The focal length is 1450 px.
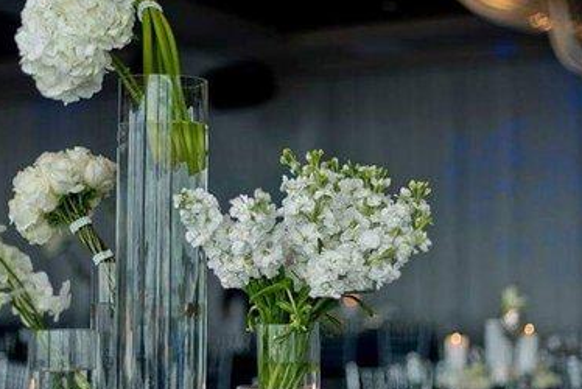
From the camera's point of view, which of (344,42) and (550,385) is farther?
(344,42)

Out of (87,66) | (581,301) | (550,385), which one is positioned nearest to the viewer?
(87,66)

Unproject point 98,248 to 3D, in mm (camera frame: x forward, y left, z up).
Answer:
(2531, 337, -94)

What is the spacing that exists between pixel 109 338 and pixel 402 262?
1.67ft

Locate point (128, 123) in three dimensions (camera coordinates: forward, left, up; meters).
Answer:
(2.40, 0.27, 0.12)

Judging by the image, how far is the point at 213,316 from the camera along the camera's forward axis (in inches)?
485

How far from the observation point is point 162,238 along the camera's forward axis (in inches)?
92.5

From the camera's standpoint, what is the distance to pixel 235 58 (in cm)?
1257

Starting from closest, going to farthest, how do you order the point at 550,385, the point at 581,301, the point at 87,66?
the point at 87,66 < the point at 550,385 < the point at 581,301

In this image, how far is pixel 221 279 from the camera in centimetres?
226

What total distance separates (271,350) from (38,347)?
1.24ft

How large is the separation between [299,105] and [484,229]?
2033 millimetres

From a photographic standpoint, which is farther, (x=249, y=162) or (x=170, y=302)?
(x=249, y=162)

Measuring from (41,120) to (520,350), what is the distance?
25.4ft

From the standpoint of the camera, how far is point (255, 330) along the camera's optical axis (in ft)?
7.70

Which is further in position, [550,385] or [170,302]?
[550,385]

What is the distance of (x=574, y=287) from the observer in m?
11.7

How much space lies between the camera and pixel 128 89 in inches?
94.5

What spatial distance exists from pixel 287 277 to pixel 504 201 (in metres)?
9.98

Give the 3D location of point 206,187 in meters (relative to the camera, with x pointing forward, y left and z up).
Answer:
(2.37, 0.14, 0.01)

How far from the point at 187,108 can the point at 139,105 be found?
80 millimetres

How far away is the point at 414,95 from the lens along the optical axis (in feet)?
41.2

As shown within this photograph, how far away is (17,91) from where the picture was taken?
1394 centimetres
